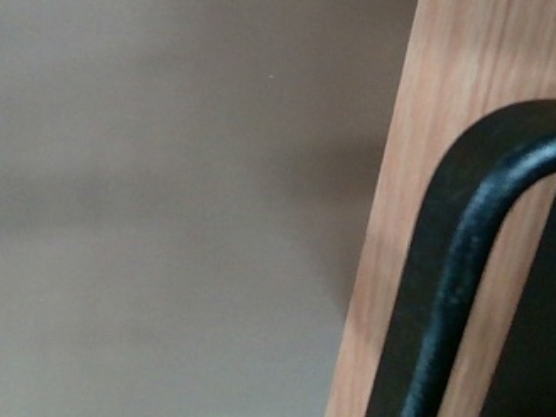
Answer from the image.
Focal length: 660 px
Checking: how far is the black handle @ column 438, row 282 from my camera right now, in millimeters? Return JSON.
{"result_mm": 117}
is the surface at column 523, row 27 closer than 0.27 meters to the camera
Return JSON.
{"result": true}
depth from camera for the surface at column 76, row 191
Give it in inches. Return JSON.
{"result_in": 14.3}
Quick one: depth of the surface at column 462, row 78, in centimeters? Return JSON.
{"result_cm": 21.9}
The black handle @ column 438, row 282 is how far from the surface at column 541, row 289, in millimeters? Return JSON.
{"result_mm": 45}
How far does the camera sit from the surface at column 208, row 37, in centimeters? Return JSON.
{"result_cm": 34.2}
